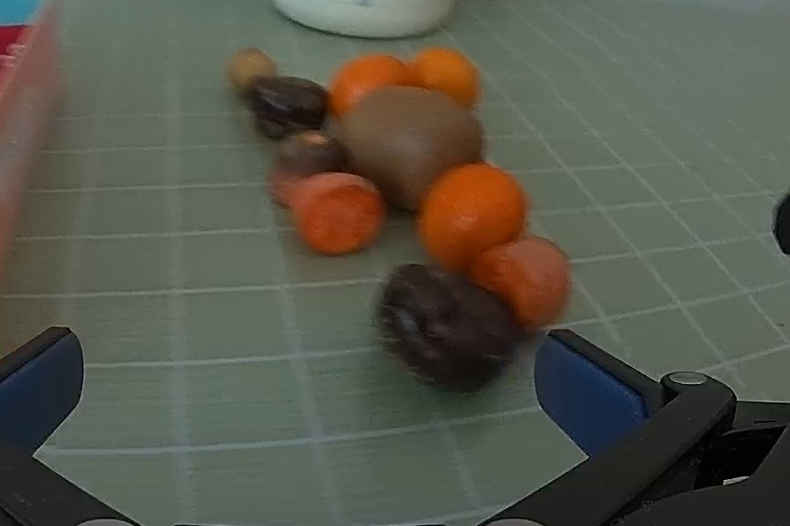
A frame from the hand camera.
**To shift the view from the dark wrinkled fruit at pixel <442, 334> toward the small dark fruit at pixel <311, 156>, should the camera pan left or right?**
Left.

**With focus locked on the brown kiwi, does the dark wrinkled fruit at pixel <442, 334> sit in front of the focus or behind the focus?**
In front of the focus.

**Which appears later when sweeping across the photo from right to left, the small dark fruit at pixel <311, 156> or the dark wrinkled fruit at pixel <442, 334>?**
The small dark fruit.

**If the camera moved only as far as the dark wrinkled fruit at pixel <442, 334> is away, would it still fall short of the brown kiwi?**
Yes.

